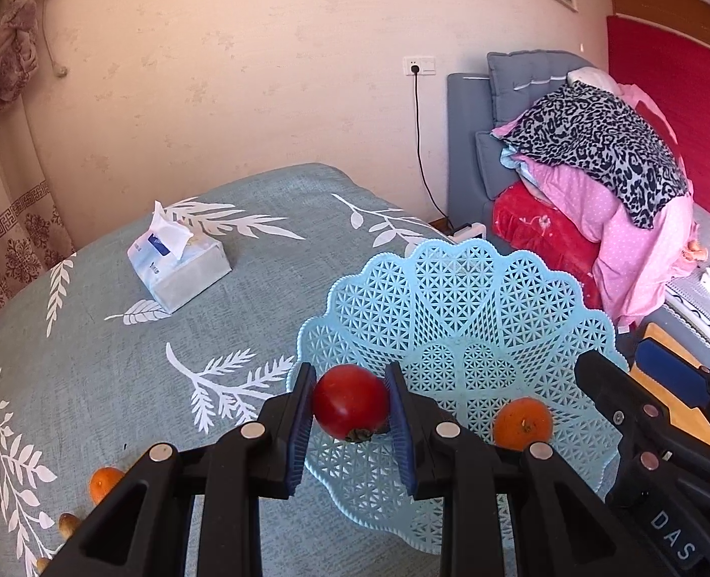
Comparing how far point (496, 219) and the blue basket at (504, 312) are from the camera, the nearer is the blue basket at (504, 312).
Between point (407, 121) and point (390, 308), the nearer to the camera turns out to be point (390, 308).
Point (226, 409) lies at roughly 21.1 cm from the camera.
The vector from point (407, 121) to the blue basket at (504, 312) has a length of 126.9 cm.
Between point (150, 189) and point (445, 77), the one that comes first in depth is point (150, 189).
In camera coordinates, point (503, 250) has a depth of 133.7 cm.
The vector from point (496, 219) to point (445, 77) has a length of 73.0 cm.
